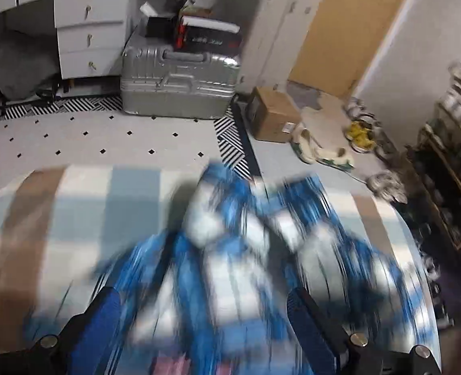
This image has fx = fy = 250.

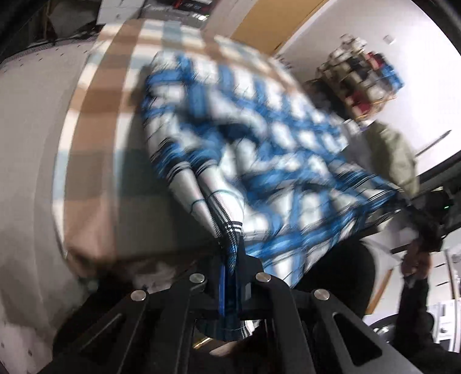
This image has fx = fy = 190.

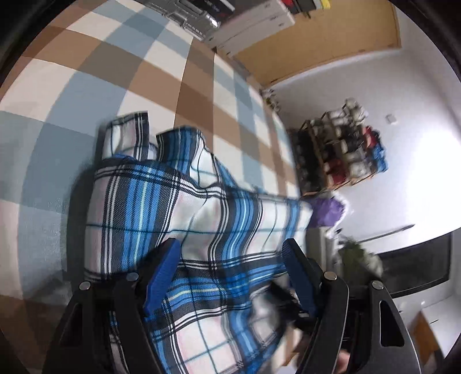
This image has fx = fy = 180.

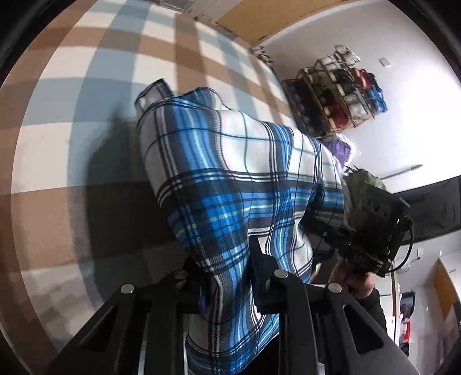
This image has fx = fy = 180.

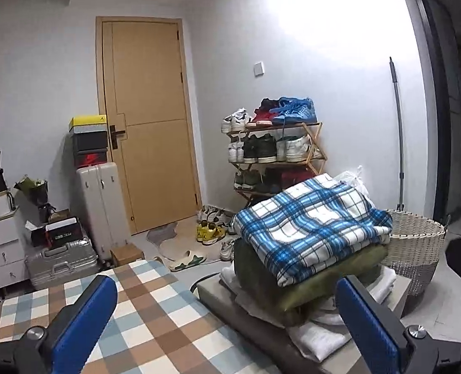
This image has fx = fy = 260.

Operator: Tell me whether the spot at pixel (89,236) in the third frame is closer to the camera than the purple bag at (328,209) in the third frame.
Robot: yes
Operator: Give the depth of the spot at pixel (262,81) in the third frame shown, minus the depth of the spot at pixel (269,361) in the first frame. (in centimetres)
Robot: 162.0 cm
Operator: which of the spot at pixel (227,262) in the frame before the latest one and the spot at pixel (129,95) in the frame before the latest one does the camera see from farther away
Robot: the spot at pixel (129,95) in the frame before the latest one
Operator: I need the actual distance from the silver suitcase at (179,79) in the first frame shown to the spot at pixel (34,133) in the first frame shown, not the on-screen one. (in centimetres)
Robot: 66.4 cm
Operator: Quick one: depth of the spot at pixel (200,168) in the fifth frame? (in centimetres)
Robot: 253.9 cm
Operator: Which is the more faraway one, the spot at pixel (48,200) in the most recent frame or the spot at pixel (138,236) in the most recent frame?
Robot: the spot at pixel (138,236) in the most recent frame
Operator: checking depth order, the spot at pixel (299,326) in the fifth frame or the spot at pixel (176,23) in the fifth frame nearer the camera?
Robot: the spot at pixel (299,326) in the fifth frame
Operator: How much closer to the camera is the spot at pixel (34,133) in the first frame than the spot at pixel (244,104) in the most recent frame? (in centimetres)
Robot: 127.8 cm
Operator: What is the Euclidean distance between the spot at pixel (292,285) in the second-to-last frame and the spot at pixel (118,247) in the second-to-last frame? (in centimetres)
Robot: 12.0 cm
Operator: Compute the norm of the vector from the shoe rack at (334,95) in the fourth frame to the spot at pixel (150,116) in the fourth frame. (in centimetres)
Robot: 148.1 cm
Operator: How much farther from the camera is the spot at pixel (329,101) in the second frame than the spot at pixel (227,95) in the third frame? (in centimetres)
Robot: 115.0 cm
